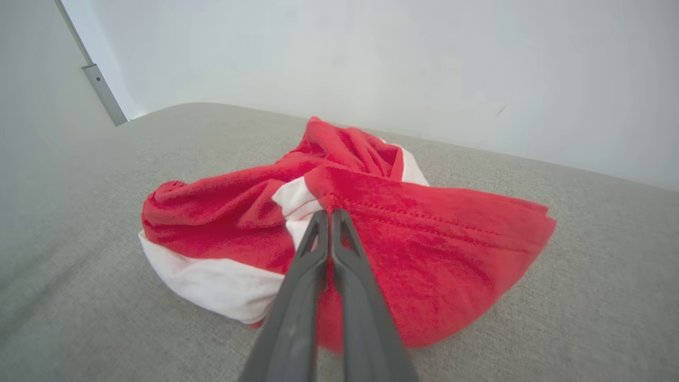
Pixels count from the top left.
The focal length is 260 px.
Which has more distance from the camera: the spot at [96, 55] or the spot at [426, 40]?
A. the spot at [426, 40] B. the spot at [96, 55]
B
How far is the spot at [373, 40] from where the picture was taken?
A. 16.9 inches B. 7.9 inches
A
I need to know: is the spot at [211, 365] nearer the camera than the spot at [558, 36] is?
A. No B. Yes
B
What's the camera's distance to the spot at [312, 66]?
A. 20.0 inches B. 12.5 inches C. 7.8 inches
A
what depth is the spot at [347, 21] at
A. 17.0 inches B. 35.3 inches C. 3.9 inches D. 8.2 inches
A
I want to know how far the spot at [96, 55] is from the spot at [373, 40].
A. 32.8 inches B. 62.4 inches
A
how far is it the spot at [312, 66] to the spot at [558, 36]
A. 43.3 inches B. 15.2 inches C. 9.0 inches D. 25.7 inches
B
